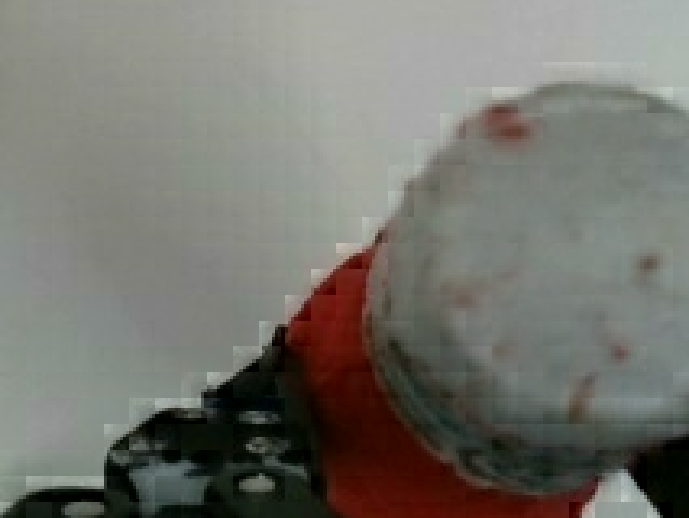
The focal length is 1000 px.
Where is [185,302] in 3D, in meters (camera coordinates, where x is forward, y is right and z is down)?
(0.317, -0.051, 0.014)

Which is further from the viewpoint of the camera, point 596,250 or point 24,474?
point 24,474

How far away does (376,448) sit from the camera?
14.3 centimetres

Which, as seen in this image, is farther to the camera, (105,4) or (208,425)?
(105,4)

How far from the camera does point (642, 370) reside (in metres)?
0.11

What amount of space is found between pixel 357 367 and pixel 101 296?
191 mm

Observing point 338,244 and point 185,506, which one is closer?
point 185,506

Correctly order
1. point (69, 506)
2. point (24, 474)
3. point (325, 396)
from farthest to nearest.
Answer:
1. point (24, 474)
2. point (325, 396)
3. point (69, 506)

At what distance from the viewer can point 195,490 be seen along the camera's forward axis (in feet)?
0.38

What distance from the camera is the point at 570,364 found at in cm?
10.9

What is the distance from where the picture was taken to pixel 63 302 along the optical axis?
31.5 cm

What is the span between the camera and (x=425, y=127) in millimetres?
325

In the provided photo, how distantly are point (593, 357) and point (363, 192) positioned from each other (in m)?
0.22

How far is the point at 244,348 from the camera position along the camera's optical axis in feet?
1.03

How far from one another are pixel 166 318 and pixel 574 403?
222mm

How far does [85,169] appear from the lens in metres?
0.32

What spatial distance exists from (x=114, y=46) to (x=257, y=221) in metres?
0.07

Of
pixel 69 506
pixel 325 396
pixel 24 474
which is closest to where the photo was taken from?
pixel 69 506

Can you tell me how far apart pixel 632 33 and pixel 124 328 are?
0.635ft

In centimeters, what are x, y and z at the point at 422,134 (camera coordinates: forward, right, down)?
(32.5, 2.5, -4.0)

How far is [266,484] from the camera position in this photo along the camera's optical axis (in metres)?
0.11

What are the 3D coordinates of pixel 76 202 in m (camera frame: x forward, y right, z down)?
(0.318, -0.087, -0.018)

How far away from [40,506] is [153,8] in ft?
0.81
